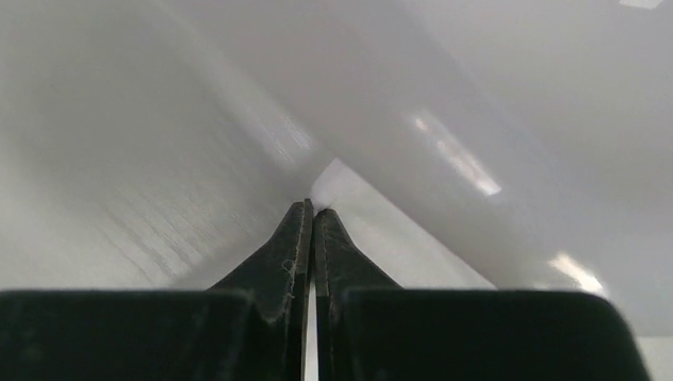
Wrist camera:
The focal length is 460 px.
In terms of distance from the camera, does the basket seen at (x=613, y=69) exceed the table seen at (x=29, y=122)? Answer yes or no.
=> yes
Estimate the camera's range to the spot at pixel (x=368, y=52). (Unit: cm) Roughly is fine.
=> The spot at pixel (x=368, y=52) sits about 14 centimeters away.
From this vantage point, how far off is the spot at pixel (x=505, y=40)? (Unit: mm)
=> Estimated at 150 millimeters.
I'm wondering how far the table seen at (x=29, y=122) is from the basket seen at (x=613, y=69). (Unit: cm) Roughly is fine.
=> I'd say 19 centimeters.
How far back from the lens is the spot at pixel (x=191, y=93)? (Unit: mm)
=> It's about 140 millimeters away.
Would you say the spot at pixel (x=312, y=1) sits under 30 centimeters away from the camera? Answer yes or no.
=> yes
